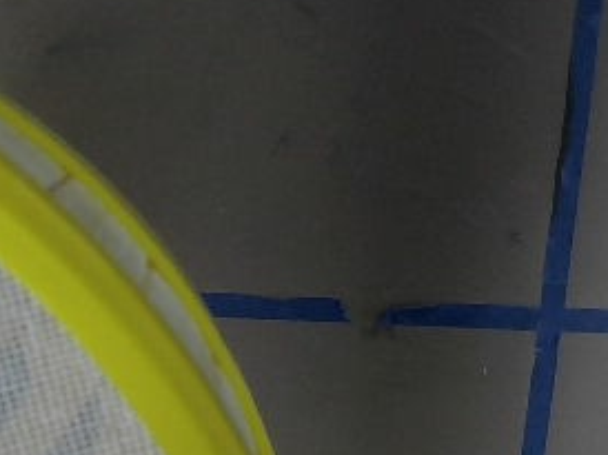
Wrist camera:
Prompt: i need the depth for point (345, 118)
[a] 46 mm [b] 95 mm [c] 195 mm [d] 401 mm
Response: d

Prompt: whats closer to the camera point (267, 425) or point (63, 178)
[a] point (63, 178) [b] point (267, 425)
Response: a

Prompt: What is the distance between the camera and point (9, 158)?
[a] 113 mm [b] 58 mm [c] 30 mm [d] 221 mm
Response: a

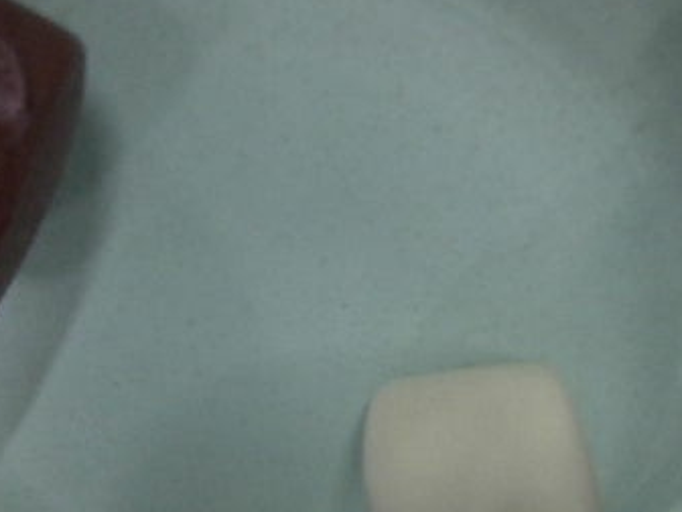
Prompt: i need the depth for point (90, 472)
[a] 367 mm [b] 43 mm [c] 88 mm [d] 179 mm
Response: d

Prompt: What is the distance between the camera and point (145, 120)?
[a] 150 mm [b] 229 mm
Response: a

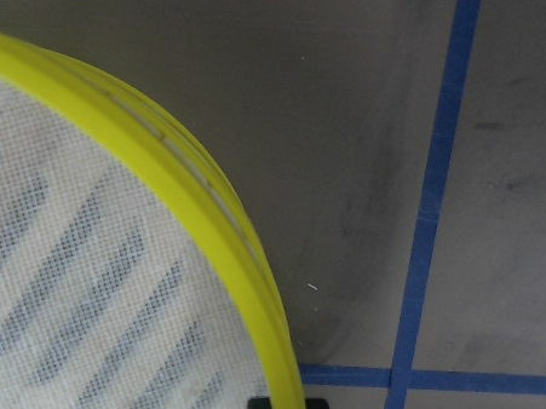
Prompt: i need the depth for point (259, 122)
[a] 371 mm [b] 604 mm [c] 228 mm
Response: c

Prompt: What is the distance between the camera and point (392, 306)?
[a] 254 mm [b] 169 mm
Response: a

